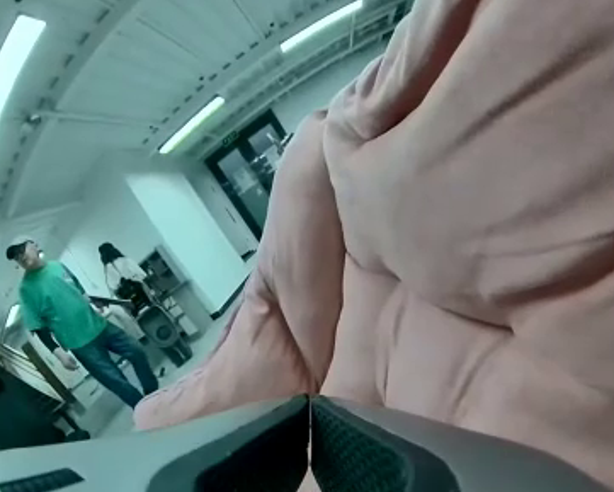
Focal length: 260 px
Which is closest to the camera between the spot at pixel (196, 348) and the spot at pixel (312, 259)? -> The spot at pixel (312, 259) is closest.
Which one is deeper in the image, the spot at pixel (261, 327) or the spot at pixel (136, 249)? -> The spot at pixel (136, 249).
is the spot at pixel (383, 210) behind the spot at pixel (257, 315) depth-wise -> No
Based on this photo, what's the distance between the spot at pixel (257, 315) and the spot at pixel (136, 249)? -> Around 373 cm.
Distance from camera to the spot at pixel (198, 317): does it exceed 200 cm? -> Yes
